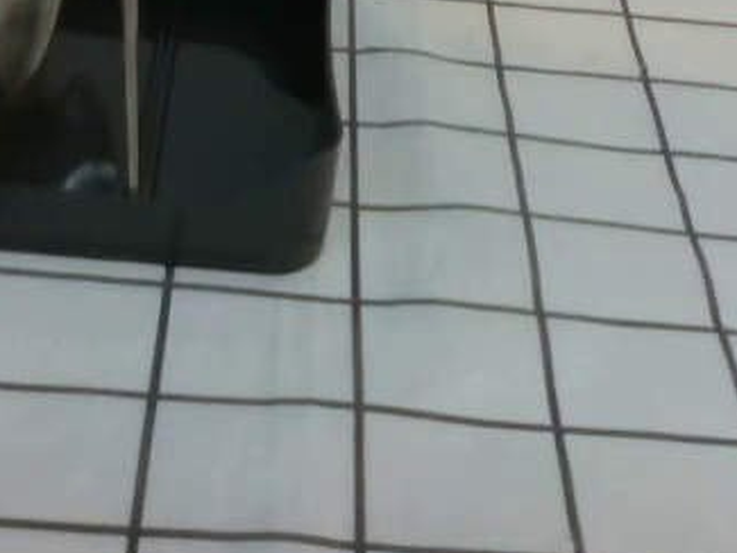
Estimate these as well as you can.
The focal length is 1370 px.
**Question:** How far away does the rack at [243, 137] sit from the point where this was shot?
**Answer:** 16.2 inches

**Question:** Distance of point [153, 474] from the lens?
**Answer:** 12.3 inches

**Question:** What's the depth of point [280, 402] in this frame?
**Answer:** 13.2 inches

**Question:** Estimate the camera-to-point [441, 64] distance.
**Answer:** 18.2 inches

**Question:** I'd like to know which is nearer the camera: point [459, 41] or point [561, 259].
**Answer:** Point [561, 259]

